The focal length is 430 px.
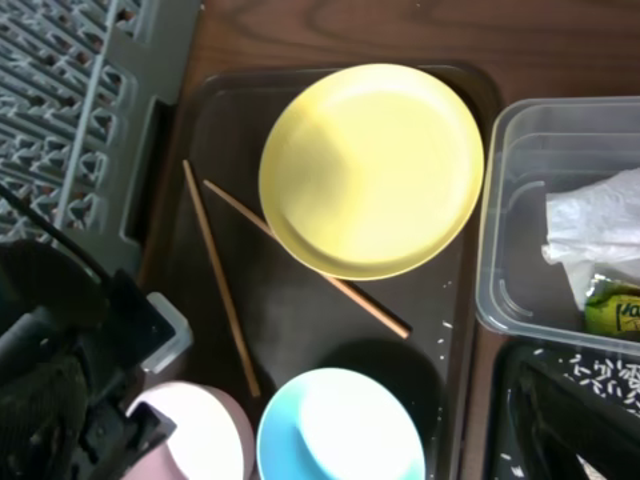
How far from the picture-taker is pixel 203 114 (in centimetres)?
44.2

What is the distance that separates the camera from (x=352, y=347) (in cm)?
35.5

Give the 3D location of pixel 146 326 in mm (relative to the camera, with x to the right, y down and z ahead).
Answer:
(-115, 57, 277)

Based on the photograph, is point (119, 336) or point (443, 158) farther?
point (443, 158)

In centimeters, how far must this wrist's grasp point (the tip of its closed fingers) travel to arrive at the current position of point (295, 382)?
23.2

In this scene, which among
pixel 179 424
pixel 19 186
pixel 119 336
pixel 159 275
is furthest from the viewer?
pixel 19 186

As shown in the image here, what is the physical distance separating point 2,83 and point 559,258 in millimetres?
594

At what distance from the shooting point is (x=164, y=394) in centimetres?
35.6

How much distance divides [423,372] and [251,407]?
0.489 feet

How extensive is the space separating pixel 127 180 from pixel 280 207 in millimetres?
157

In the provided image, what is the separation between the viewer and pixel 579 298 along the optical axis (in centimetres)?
30.4

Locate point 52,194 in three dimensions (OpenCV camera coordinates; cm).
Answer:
(-30.3, -5.2, 46.9)

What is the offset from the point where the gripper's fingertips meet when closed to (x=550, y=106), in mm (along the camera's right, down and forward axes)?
(136, -111, 158)

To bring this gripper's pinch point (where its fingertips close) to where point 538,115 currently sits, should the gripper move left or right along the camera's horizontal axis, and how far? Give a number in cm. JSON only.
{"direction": "right", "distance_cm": 13.6}

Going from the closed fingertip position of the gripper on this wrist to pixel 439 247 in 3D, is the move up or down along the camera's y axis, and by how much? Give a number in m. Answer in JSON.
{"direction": "up", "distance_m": 0.029}

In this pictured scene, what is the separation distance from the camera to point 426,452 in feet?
1.06

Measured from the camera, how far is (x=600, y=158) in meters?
0.31

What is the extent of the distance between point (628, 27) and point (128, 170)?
437 mm

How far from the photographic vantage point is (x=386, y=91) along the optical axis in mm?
380

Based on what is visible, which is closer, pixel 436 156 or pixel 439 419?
pixel 439 419

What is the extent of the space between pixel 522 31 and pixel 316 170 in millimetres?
202

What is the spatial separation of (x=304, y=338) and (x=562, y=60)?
0.30 meters

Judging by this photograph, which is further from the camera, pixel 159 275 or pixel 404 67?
pixel 159 275

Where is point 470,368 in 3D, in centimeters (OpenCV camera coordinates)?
(11.0, 9.5, 32.7)

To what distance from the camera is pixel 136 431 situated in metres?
0.27

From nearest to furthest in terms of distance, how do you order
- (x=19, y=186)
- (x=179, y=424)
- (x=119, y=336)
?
(x=119, y=336), (x=179, y=424), (x=19, y=186)

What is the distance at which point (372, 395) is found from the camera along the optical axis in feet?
1.07
